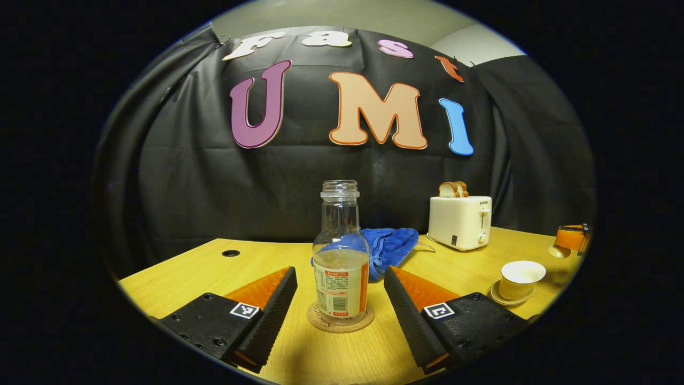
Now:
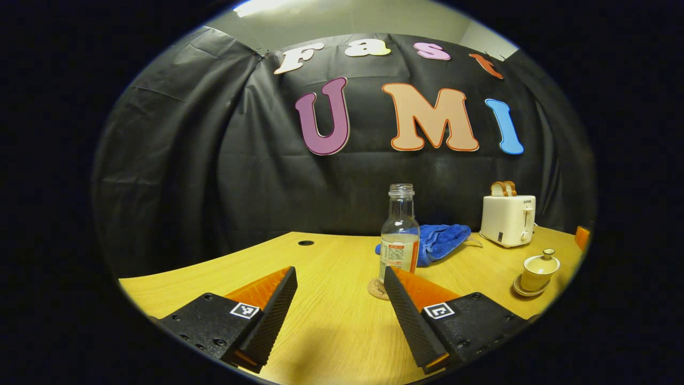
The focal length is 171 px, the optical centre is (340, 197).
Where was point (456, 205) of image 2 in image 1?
[398, 207]
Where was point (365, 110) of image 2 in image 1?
[305, 99]
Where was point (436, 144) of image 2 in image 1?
[380, 139]
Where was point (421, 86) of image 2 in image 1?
[374, 79]
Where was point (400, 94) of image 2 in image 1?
[348, 83]
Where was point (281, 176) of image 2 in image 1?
[203, 173]
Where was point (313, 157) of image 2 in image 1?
[239, 151]
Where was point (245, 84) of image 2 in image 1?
[190, 71]
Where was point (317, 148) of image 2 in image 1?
[243, 140]
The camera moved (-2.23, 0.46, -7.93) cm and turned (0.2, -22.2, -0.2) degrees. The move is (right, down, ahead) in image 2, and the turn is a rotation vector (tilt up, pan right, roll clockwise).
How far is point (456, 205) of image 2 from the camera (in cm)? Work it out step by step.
Same point in image 1: (398, 207)
Lens distortion: too large to triangulate
Depth by eye ~ 49.2 cm
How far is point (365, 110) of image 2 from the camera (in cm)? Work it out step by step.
Same point in image 1: (305, 99)
Lens distortion: too large to triangulate
Depth by eye ~ 53.7 cm
